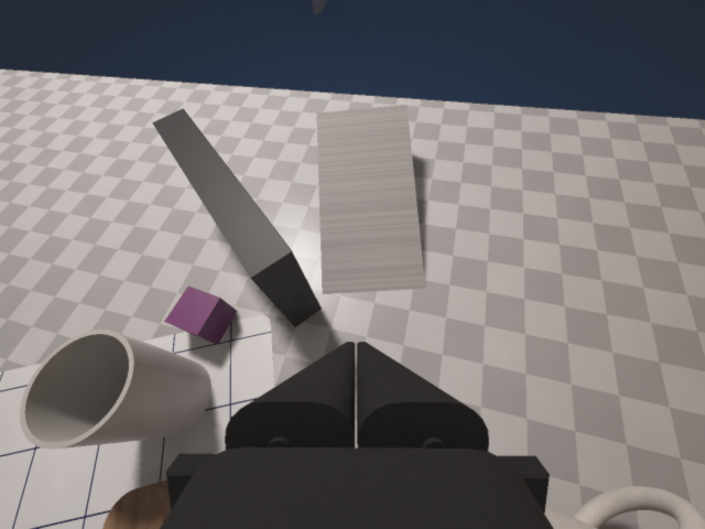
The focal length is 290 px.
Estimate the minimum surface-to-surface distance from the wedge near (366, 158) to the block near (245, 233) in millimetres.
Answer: 8
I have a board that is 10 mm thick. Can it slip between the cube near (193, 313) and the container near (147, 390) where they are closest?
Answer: Yes.
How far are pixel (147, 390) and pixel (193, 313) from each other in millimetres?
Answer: 74
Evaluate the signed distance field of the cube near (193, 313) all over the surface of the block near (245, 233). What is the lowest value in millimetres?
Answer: 34
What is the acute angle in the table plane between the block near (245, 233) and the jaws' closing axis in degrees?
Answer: 53
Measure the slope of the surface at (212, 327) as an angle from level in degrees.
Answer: 90
